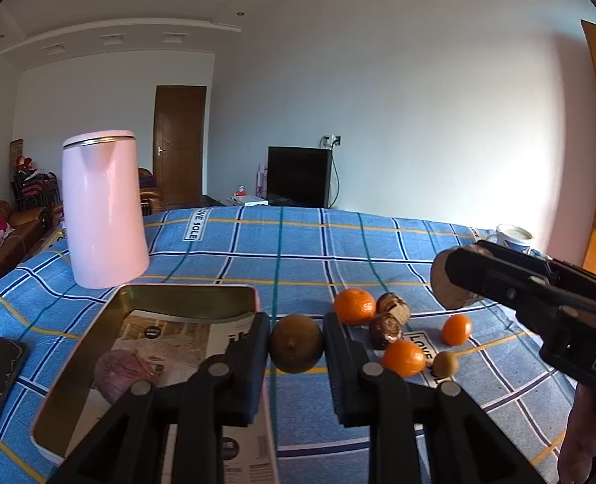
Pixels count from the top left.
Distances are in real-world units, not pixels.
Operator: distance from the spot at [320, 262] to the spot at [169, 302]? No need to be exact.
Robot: 0.25 m
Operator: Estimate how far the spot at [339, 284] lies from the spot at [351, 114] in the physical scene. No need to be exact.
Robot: 1.61 m
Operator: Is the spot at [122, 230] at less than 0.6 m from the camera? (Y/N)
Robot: Y
